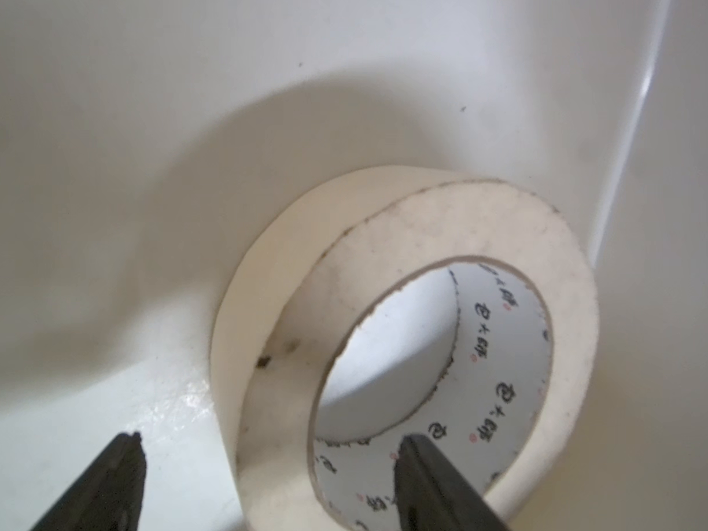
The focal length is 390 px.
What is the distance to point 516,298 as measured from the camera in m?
0.126

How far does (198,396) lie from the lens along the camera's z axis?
11.6 centimetres

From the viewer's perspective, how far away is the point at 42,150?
75mm

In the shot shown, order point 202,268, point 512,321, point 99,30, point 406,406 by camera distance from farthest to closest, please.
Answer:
point 406,406 → point 512,321 → point 202,268 → point 99,30

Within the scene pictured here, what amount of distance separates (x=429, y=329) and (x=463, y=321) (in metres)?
0.012

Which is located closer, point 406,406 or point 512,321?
point 512,321

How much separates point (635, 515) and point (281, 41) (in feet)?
0.533

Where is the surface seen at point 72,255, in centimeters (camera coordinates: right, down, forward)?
(-7.1, -0.2, 8.6)

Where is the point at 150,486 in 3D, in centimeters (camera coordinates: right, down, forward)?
(-6.5, 6.6, 11.7)

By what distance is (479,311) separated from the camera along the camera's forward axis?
0.145 m

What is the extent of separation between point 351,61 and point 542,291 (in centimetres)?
7.8

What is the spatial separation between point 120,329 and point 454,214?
0.091 meters

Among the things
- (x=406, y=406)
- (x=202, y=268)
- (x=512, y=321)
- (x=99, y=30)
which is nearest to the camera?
(x=99, y=30)

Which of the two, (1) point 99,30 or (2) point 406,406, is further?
(2) point 406,406

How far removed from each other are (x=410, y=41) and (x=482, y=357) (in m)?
0.099

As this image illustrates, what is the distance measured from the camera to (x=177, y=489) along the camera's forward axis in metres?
0.122

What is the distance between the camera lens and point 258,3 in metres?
0.088

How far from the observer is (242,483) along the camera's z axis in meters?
0.085

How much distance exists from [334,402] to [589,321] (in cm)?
8.1

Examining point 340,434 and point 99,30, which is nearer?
point 99,30

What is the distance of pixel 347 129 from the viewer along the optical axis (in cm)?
11.0

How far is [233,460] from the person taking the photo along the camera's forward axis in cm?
8.4

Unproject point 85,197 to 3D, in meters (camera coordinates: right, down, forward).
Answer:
(-0.066, -0.015, 0.083)
